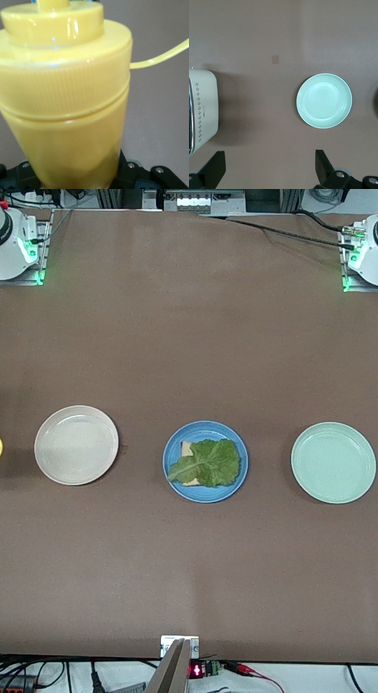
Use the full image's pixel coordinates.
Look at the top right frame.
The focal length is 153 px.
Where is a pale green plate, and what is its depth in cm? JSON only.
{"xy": [324, 122], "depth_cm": 56.2}
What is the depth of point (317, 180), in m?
0.60
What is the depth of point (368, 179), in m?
0.10
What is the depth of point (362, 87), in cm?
56.1
